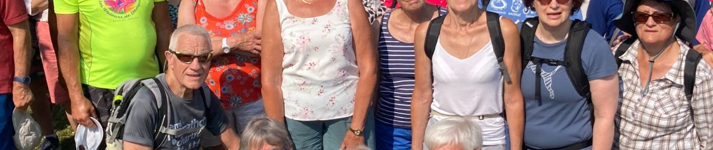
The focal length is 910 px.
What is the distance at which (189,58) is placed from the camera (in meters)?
4.67

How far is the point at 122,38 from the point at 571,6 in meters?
2.56

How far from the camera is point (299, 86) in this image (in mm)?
4990

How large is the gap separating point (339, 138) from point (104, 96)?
148 centimetres

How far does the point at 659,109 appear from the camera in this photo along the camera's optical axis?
14.1 feet

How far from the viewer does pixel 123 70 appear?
211 inches

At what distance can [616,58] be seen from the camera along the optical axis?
4.52m

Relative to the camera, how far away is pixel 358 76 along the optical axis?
5004 mm

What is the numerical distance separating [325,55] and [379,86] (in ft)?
1.30

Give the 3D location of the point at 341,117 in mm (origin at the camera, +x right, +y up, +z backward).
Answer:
(-85, -238, -5056)

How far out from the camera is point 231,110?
17.7 ft

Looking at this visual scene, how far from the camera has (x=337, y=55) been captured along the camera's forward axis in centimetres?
490

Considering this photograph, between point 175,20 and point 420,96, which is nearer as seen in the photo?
point 420,96

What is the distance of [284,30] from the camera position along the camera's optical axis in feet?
16.1

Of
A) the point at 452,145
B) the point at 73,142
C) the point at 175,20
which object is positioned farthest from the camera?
the point at 73,142

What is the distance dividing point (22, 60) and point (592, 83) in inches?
133

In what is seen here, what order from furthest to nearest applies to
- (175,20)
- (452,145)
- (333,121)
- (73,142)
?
1. (73,142)
2. (175,20)
3. (333,121)
4. (452,145)

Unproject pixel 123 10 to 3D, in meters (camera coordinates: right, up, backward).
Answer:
(-1.35, 0.37, -5.26)

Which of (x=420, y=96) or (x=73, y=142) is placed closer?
(x=420, y=96)

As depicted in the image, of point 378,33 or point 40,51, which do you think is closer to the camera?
point 378,33

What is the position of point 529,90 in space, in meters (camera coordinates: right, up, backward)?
(0.84, -0.08, -4.44)

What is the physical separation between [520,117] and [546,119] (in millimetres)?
124

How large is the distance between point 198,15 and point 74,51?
0.77m
